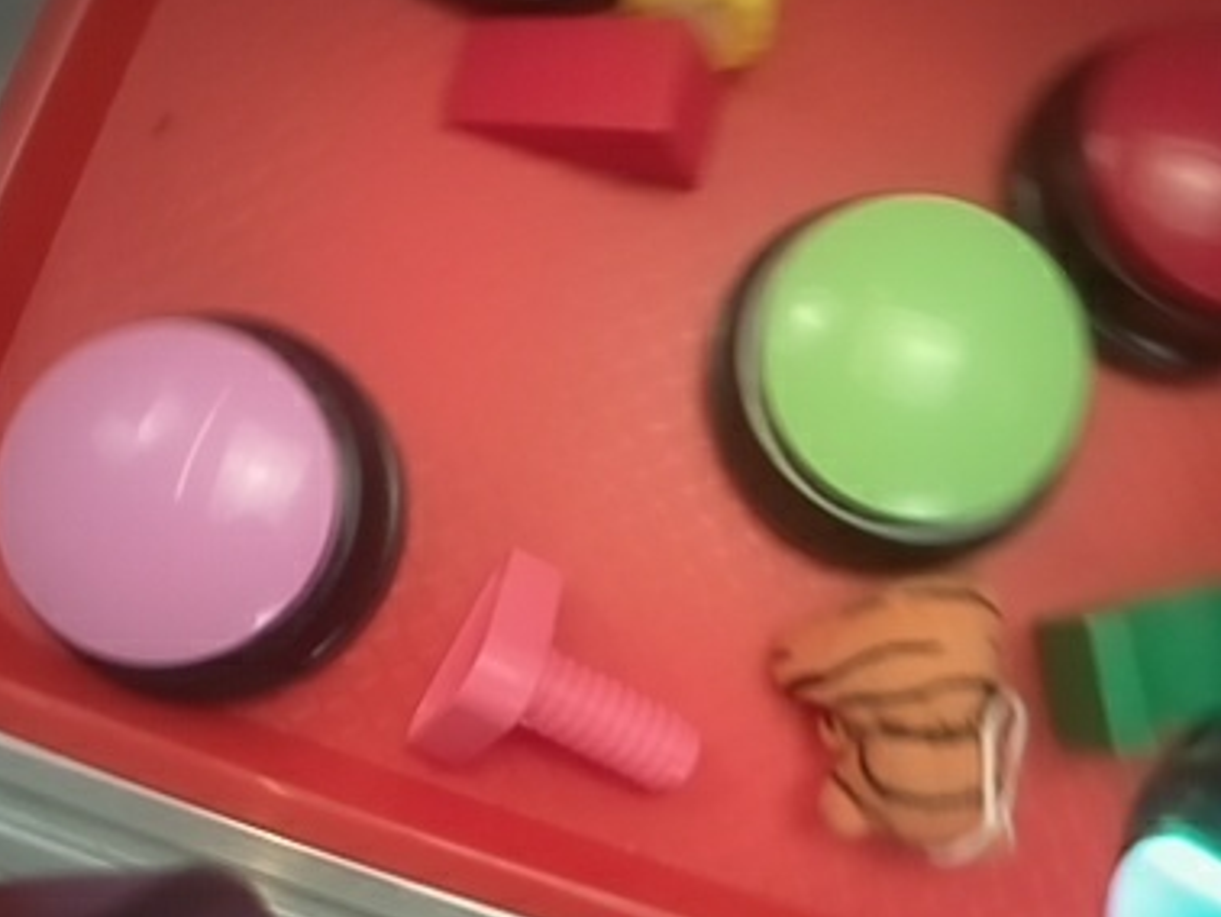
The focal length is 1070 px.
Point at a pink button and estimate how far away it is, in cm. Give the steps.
Location: (166, 495)
Opposite edges: (23, 596), (308, 389)
Span in the image = sqrt((308 - 23)^2 + (596 - 389)^2) = 352 px
True span ≈ 6.8 cm
Distance = focal length * true span / span in the image = 1070 * 6.8 / 352 = 20.7 cm
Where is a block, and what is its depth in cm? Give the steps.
Location: (605, 92)
Opposite edges: (460, 61), (716, 112)
Span in the image = sqrt((716 - 460)^2 + (112 - 61)^2) = 261 px
True span ≈ 6.2 cm
Distance = focal length * true span / span in the image = 1070 * 6.2 / 261 = 25.4 cm
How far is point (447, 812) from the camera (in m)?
0.23
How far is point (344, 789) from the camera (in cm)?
22.5
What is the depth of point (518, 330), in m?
0.24
